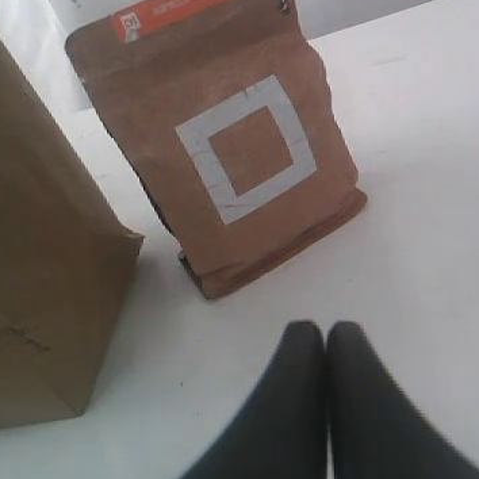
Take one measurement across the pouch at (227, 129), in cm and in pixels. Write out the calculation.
Physical span ~ 12.7 cm
Endpoints: (134, 169), (328, 86)
Span in pixels = sqrt((328 - 134)**2 + (169 - 86)**2) = 211 px
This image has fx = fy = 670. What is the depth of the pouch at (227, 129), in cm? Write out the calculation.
Depth = focal length * physical span / span in pixels = 670 * 12.7 / 211 = 40.3 cm
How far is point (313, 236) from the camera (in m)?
0.44
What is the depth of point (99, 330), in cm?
41.0
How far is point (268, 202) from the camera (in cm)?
41.1
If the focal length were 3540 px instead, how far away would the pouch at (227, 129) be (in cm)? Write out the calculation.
Depth = focal length * physical span / span in pixels = 3540 * 12.7 / 211 = 213.1 cm
